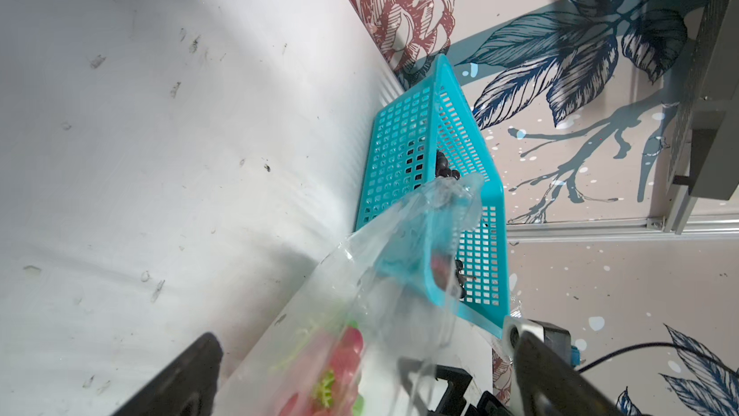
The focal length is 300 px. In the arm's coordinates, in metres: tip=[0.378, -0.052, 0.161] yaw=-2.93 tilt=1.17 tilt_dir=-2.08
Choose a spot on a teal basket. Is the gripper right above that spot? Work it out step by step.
Teal basket: at (425, 124)
Going straight down, the gripper lands at: (150, 313)
Gap right in the image ~ 0.189 m
Gap up in the image ~ 0.161 m
Image right, in the arm's axes = (cos(yaw), sin(yaw)) = (cos(-2.93), sin(-2.93)) = (-0.978, -0.210)
Image up, in the arm's axes = (-sin(yaw), cos(yaw)) = (0.210, -0.978)
Move = gap right * image right + gap up * image up = 0.189 * (-0.978, -0.210) + 0.161 * (0.210, -0.978) = (-0.151, -0.197) m
Goal = tip + move = (0.378, -0.052) + (-0.151, -0.197) = (0.227, -0.249) m
Length of the move = sqrt((-0.151)**2 + (-0.197)**2) = 0.248 m
Lined up (within 0.02 m)? 0.248 >= 0.02, so no
